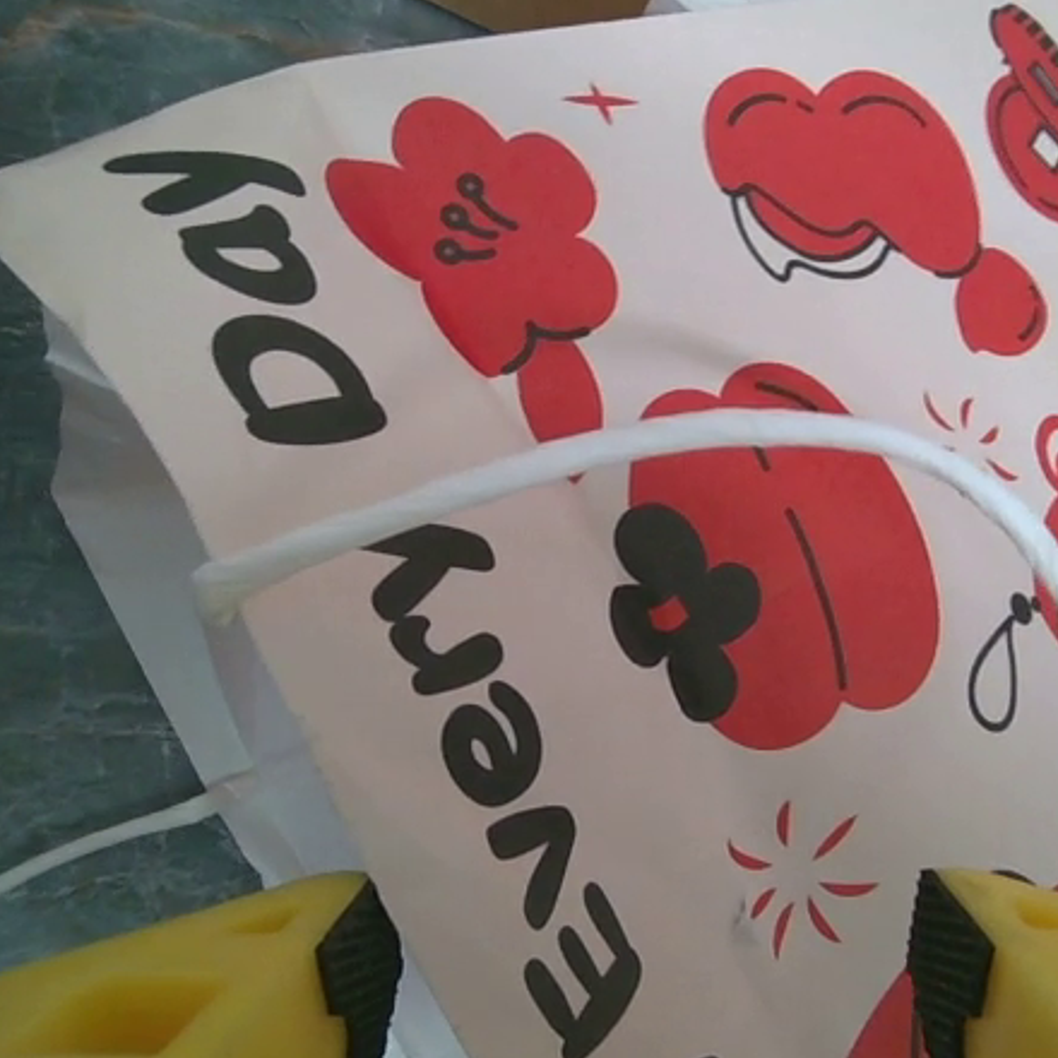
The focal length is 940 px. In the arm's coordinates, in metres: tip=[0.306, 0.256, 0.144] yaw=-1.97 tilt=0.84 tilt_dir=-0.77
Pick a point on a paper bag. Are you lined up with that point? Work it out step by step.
Paper bag: at (787, 472)
Where the gripper would land if it went straight down: (593, 906)
Error right in the image ≈ 0.029 m
Error up in the image ≈ 0.060 m
Image right, in the arm's axes = (cos(yaw), sin(yaw)) = (cos(-1.97), sin(-1.97)) = (-0.389, -0.921)
Image up, in the arm's axes = (-sin(yaw), cos(yaw)) = (0.921, -0.389)
Move = error right * image right + error up * image up = 0.029 * (-0.389, -0.921) + 0.060 * (0.921, -0.389) = (0.044, -0.050) m
Goal = tip + move = (0.306, 0.256) + (0.044, -0.050) = (0.350, 0.206) m
Distance to move = sqrt(0.044^2 + (-0.050)^2) = 0.067 m
Lined up (within 0.02 m)? 0.067 >= 0.02, so no
